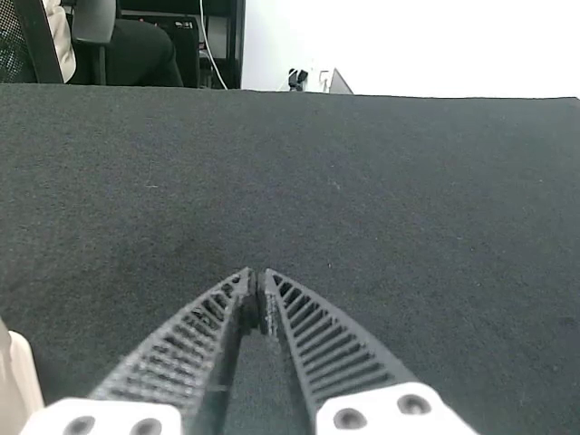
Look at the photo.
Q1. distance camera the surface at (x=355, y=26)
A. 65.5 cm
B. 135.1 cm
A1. B. 135.1 cm

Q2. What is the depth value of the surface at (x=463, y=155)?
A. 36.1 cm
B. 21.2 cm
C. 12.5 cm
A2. A. 36.1 cm

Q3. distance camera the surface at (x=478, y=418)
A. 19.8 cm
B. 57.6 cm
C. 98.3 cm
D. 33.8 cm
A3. A. 19.8 cm

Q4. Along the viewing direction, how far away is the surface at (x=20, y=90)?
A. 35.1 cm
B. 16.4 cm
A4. A. 35.1 cm

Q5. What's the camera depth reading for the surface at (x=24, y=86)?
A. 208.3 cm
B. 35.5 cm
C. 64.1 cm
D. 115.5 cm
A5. B. 35.5 cm

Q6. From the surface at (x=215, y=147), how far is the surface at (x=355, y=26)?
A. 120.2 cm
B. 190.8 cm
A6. A. 120.2 cm

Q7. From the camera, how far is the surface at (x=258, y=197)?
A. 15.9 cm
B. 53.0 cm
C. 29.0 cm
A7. C. 29.0 cm

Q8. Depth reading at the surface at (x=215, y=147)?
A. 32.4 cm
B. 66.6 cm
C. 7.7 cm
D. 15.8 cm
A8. A. 32.4 cm

